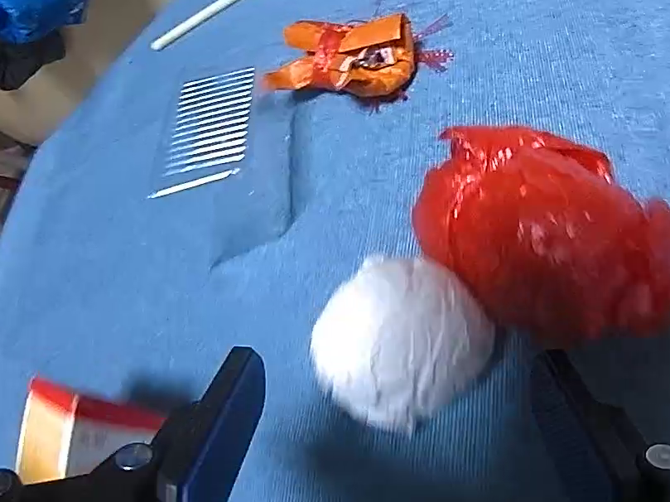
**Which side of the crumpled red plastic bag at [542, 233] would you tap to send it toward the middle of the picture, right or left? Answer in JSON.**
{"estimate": "right"}

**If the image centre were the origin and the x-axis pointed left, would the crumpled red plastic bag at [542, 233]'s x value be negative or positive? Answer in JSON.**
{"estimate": "negative"}

